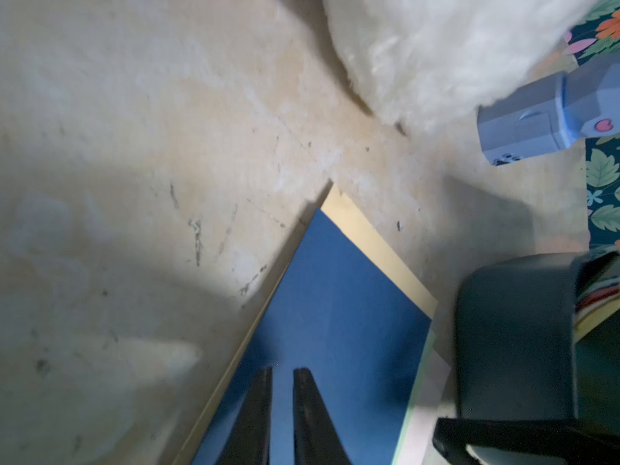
**Teleop check — nudging the hand 0.33 m forward, would it still be short of the light-blue toy? (yes/no)**
no

**Sideways and up-down adjustment to point the claw at the light-blue toy in metres? Answer in a sentence.**
Before approaching the light-blue toy, the arm must first move 0.226 m to the right and 0.083 m up.

